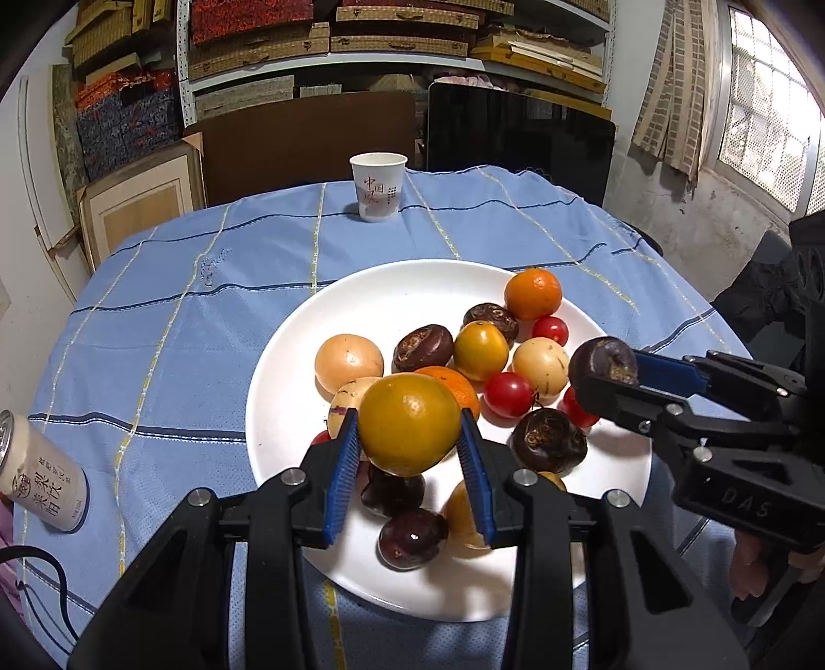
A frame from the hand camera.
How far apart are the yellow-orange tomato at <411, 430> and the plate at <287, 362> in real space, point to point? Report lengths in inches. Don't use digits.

Five inches.

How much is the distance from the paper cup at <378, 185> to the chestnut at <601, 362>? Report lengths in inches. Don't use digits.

Thirteen inches.

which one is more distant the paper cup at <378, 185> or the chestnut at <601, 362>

The paper cup.

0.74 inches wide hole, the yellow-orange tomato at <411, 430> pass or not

No.

